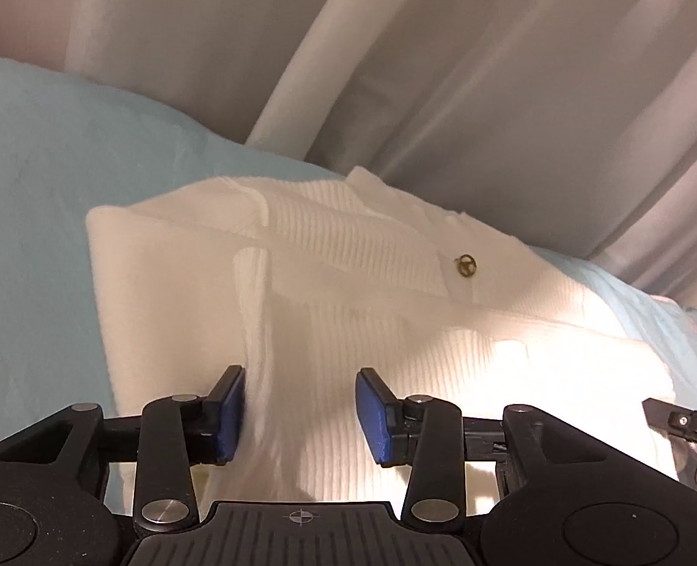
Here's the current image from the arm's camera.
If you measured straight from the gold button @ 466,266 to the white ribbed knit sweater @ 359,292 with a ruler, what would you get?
4.5 in

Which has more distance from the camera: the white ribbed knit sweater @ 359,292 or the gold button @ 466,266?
The gold button

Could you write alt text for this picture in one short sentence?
A black gripper with blue finger pads reaches toward a folded white ribbed garment on light blue fabric.

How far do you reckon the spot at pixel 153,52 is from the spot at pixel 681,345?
24.5 in

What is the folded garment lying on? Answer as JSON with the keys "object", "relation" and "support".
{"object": "folded white garment", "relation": "on", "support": "light blue fabric"}

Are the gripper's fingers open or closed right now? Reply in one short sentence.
The gripper's fingers are open, with a gap between them.

